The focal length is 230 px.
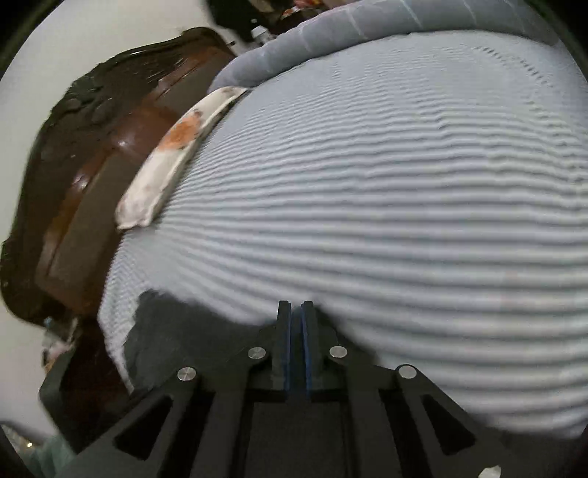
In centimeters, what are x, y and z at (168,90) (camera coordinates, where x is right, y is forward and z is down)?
(-71.1, 92.1, -91.6)

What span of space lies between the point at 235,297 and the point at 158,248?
1.147ft

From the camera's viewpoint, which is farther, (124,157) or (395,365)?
(124,157)

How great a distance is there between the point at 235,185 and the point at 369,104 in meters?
0.288

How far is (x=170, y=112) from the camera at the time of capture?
94.8 cm

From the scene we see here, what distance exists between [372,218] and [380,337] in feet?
0.382

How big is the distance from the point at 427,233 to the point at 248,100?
0.854m

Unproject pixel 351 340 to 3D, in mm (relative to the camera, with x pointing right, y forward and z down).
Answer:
(51, 175, 77)

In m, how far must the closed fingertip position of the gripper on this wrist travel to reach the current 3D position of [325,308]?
0.081

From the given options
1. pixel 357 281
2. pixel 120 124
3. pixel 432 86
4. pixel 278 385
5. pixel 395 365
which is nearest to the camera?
pixel 278 385

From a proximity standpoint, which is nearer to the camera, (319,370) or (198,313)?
(319,370)

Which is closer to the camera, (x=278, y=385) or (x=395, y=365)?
(x=278, y=385)

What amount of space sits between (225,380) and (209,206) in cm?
41.2

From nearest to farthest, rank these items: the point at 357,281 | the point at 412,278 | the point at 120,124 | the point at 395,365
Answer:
the point at 395,365 < the point at 412,278 < the point at 357,281 < the point at 120,124

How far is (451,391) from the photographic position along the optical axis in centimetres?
11.0

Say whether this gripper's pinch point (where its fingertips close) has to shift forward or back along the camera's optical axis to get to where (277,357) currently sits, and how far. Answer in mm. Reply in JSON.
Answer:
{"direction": "back", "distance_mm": 50}

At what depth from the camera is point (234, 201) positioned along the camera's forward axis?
0.380 m

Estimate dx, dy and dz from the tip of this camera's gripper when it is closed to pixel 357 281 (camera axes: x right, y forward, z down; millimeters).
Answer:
(59, 68, -7)

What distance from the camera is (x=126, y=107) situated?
0.779 metres

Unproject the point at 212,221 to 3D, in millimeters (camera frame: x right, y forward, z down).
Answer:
(-144, 393, -50)

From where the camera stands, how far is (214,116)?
67.7 centimetres

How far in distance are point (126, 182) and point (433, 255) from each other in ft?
3.906

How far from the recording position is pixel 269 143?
418 millimetres

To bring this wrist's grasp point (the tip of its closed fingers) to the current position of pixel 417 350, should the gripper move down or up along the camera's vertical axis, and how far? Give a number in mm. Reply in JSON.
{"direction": "down", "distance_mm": 42}

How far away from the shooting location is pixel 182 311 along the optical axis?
12.03 inches

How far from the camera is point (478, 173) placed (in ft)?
0.545

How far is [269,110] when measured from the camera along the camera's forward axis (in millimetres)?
533
